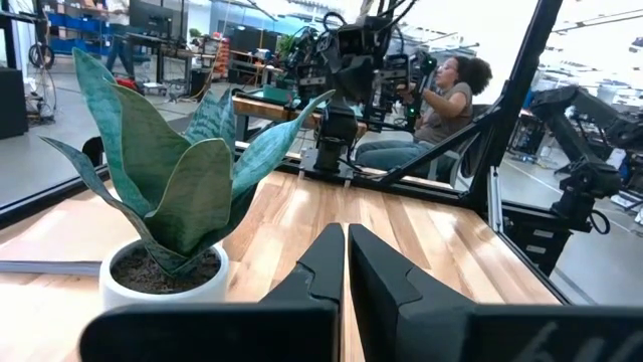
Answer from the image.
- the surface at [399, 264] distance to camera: 0.075m
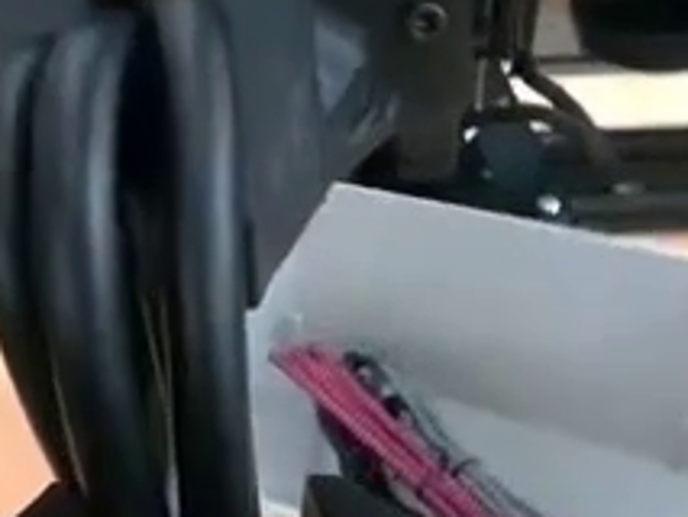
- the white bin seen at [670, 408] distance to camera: 0.367m
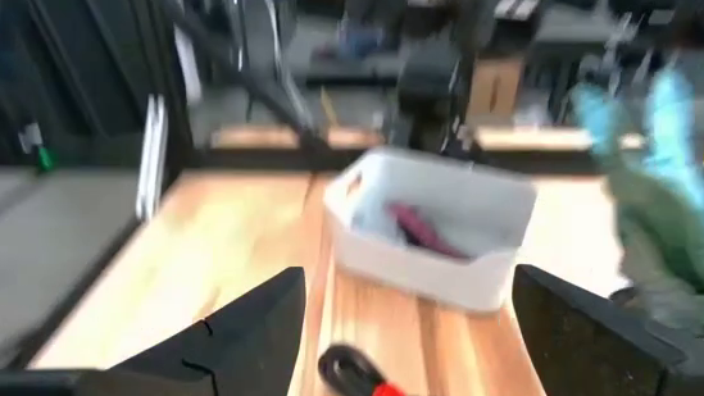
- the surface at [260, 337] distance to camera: 0.074m
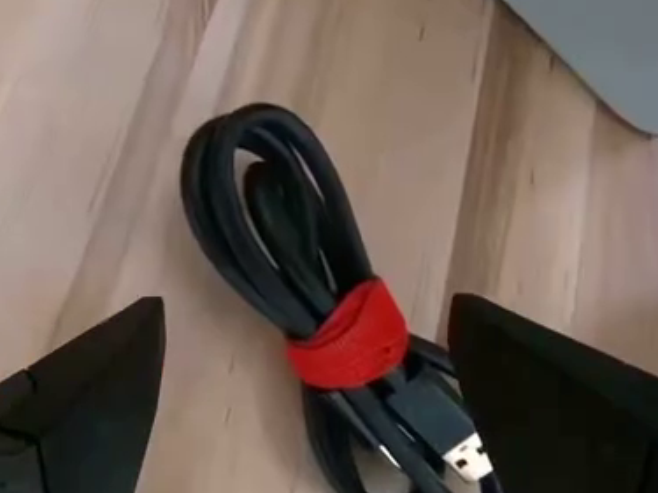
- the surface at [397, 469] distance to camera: 0.154m
